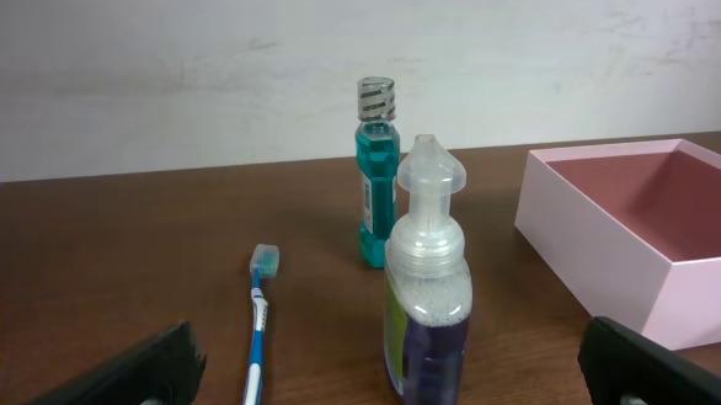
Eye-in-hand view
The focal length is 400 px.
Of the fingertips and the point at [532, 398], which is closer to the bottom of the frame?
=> the point at [532, 398]
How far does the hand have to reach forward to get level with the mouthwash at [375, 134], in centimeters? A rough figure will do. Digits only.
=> 26
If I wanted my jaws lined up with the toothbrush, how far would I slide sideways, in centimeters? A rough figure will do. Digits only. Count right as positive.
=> -12
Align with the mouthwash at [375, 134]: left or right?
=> left
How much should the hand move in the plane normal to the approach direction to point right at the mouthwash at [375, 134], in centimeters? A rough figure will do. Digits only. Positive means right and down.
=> -2, 3
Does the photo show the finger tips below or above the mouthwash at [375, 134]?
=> below
